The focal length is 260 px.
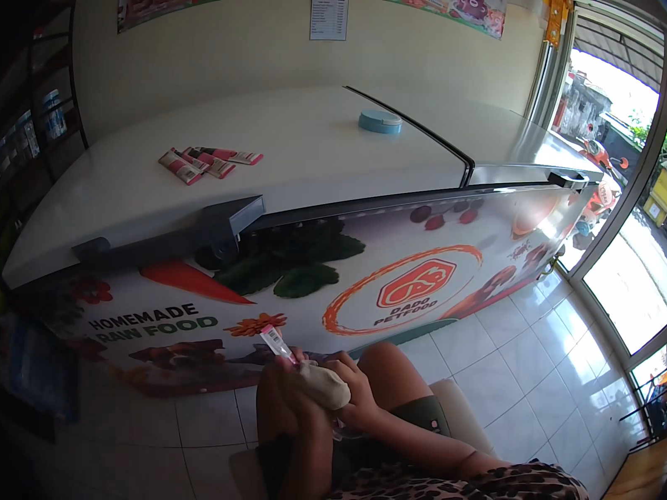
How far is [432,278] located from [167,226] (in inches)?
24.26

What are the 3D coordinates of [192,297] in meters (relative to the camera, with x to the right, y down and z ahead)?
(-0.268, 0.088, 0.426)

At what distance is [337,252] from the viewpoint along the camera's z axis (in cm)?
46.0

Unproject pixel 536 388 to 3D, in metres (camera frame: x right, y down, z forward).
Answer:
(0.965, 0.681, 0.804)

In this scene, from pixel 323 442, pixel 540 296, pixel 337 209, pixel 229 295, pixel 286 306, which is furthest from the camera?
pixel 540 296

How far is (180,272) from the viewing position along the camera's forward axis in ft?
1.232

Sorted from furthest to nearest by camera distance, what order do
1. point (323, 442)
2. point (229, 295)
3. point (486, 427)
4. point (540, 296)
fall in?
point (540, 296)
point (486, 427)
point (229, 295)
point (323, 442)

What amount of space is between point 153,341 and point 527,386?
4.835ft

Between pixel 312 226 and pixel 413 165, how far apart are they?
21.6cm

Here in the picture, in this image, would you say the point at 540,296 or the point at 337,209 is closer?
the point at 337,209

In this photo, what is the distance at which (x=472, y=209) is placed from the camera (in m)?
0.498

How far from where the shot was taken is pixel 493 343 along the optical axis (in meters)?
1.030

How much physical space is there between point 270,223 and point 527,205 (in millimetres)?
689

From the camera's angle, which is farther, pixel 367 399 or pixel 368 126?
pixel 368 126

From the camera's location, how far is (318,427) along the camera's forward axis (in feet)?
0.919

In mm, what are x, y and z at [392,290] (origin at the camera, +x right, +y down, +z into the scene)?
(145, 100, 616)

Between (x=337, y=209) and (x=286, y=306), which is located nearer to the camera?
(x=337, y=209)

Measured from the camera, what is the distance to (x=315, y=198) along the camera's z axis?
0.369m

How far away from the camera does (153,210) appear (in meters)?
0.294

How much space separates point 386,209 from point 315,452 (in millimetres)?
402

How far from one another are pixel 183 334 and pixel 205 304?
0.141 meters

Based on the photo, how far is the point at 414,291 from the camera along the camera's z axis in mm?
669

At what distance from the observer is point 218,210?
320mm
